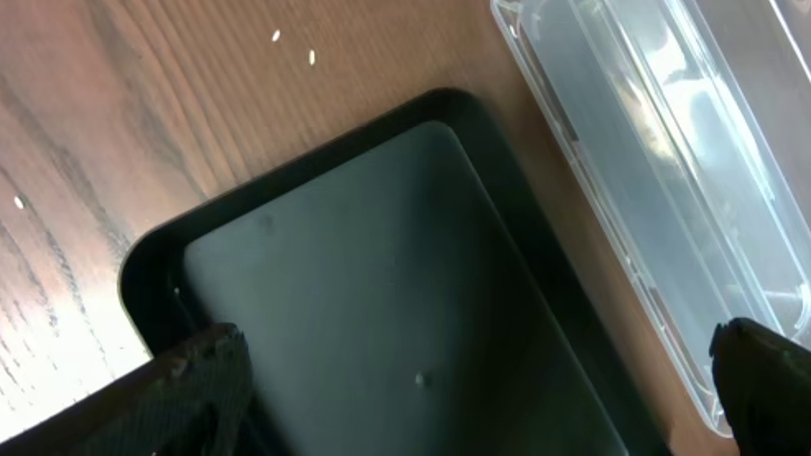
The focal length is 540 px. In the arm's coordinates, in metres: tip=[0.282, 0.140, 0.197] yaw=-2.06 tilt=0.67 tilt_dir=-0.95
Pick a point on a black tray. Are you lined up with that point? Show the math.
Black tray: at (377, 259)
Where the gripper would land if lowered straight down: (349, 270)
Gap right in the image ≈ 0.014 m
Gap up in the image ≈ 0.005 m
Image right, in the arm's axes = (cos(yaw), sin(yaw)) = (cos(-2.06), sin(-2.06)) = (-0.470, -0.883)
Image up, in the arm's axes = (-sin(yaw), cos(yaw)) = (0.883, -0.470)
Move = gap right * image right + gap up * image up = 0.014 * (-0.470, -0.883) + 0.005 * (0.883, -0.470) = (-0.002, -0.015) m
Goal = tip + move = (0.282, 0.140) + (-0.002, -0.015) = (0.280, 0.125) m
Distance to move = sqrt((-0.002)^2 + (-0.015)^2) = 0.015 m
Lined up (within 0.02 m)? 0.015 < 0.02, so yes
